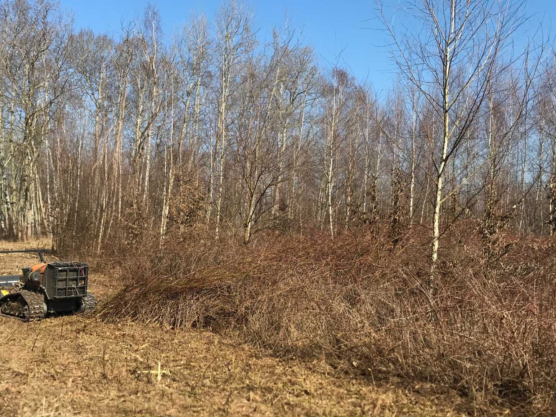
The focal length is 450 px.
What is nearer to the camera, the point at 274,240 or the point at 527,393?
the point at 527,393

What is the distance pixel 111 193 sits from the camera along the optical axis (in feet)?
49.4

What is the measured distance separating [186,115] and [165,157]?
6.85 feet

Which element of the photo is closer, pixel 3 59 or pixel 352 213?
pixel 352 213

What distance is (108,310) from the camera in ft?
23.5

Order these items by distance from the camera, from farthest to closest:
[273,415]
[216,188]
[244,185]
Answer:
[216,188] > [244,185] > [273,415]

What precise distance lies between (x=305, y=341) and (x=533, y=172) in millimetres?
15802

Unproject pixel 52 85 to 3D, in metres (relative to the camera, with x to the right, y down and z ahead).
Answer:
(-11.25, -6.15, 22.34)

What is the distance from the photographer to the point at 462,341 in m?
4.49

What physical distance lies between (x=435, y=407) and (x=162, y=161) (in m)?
14.2

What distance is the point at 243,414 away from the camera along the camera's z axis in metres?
3.69

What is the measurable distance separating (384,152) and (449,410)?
72.8 ft

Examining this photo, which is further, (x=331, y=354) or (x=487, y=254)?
(x=487, y=254)

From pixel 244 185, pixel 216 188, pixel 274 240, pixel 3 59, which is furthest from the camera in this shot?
pixel 3 59

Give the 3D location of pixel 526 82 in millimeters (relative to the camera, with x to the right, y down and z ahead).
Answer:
(3128, -1587, 5938)

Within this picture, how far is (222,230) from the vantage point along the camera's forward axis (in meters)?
11.5

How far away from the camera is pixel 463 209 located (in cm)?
548

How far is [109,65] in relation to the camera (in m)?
22.0

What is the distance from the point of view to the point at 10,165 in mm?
24185

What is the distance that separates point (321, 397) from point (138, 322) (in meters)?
3.73

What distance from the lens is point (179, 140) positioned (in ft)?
48.3

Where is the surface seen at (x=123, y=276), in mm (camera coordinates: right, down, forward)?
(-3091, 1364, 8913)

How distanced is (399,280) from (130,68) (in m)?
15.4
